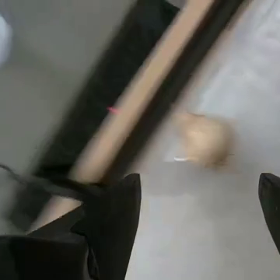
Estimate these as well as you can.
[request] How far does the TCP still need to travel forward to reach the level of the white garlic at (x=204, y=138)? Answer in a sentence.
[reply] The gripper's remaining advance to be level with the white garlic at (x=204, y=138) is 80 mm.
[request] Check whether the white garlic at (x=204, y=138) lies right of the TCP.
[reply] Yes
